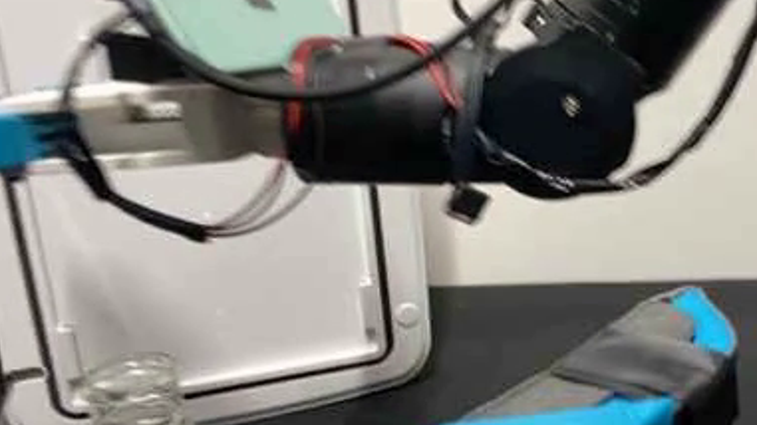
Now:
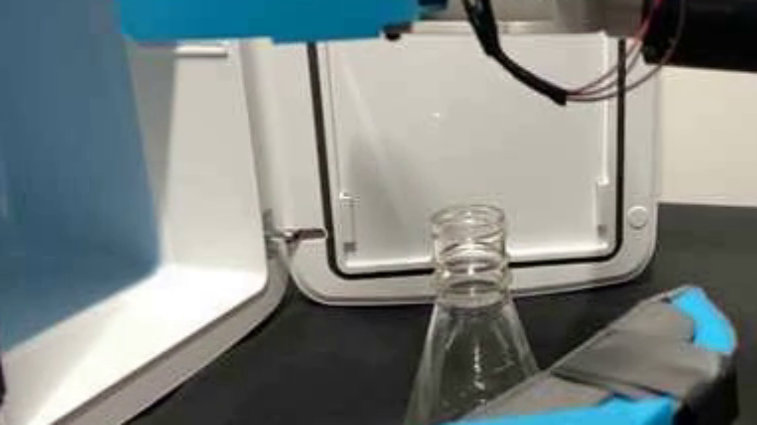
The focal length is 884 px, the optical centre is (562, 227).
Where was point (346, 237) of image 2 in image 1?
[70, 373]
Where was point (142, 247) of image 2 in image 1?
out of view
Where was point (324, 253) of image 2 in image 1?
[46, 393]
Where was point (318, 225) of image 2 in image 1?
[35, 364]
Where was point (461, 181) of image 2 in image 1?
[204, 298]
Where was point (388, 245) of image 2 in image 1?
hidden
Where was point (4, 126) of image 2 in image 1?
out of view
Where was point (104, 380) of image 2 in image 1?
out of view
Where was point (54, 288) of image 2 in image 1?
out of view
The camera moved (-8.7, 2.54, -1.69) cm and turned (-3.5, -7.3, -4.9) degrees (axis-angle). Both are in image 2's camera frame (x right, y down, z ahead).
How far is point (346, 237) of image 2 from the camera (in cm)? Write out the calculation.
Match in image 1: (70, 373)
Lens distortion: too large to triangulate
Depth ≈ 61.0 cm
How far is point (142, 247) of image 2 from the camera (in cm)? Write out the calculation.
Match in image 1: out of view, so can't triangulate
Depth ≈ 61.1 cm
